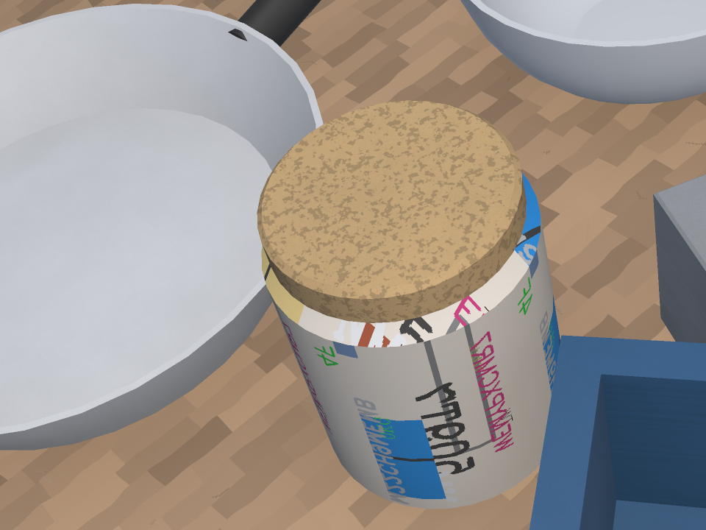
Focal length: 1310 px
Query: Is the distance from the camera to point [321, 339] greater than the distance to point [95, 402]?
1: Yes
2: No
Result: 2
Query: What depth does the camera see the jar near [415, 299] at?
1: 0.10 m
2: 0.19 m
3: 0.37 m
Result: 3
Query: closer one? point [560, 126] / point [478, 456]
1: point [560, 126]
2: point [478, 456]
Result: 2
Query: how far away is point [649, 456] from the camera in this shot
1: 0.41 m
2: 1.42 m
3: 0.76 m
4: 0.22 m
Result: 1
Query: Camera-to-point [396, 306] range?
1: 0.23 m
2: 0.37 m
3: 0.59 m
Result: 2
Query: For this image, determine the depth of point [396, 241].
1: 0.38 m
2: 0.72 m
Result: 1
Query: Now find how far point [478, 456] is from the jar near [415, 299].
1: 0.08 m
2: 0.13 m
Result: 1
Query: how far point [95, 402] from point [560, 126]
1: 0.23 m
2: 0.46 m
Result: 1
